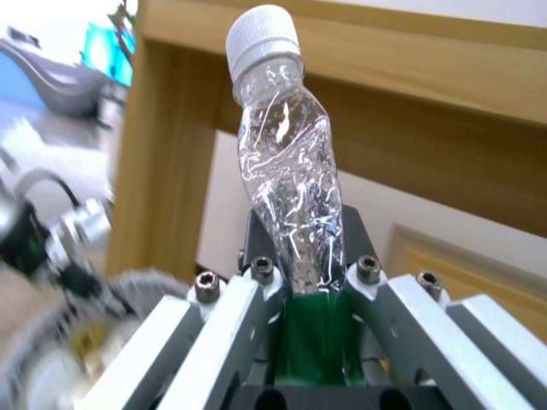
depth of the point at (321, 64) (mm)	511
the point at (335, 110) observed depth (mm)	799
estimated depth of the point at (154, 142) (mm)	751
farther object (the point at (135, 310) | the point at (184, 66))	point at (184, 66)
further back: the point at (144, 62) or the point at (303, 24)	point at (144, 62)
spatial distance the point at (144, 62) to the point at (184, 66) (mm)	154
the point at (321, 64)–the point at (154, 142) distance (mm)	487
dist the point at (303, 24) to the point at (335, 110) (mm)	313
